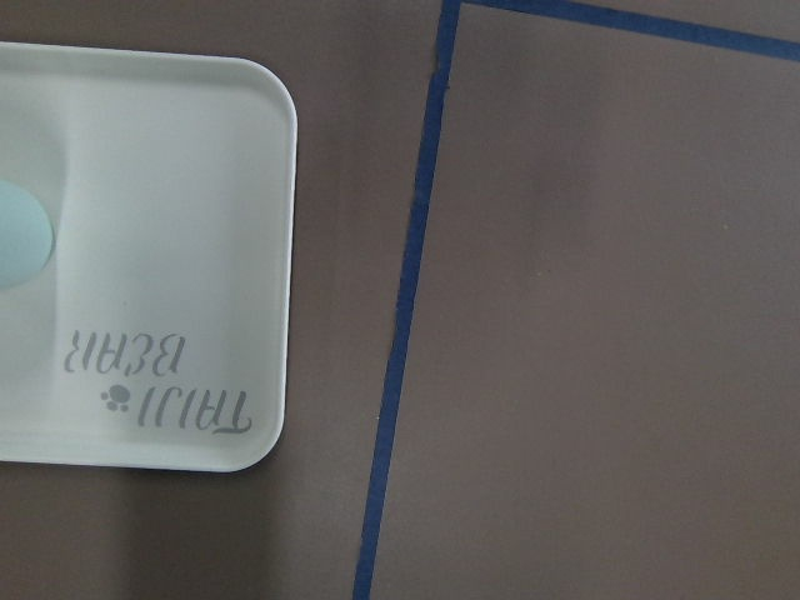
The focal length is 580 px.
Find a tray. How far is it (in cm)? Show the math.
Location: (163, 189)
Opposite edges: (133, 467), (150, 52)
Apparent size = √((150 − 133)² + (467 − 52)²) = 415 px
Real size ≈ 22.9 cm
Distance from the camera = focal length × real size ÷ apparent size = 580 × 22.9 ÷ 415 = 32.0 cm
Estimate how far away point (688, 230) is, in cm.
33.6
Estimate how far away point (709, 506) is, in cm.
35.2
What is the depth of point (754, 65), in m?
0.33
